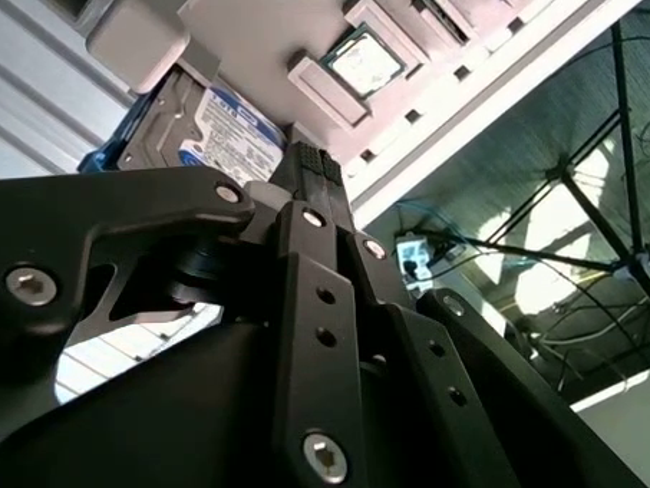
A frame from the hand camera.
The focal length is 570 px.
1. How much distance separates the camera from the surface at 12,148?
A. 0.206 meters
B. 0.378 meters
B
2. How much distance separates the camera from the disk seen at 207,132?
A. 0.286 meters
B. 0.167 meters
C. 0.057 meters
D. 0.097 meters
A
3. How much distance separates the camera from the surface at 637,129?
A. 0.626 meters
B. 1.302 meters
B
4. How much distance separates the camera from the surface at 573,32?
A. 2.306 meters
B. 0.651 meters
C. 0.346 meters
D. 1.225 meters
C
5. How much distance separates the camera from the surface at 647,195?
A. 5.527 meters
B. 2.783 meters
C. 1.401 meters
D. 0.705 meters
C
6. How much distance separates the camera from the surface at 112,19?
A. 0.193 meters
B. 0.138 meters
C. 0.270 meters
A
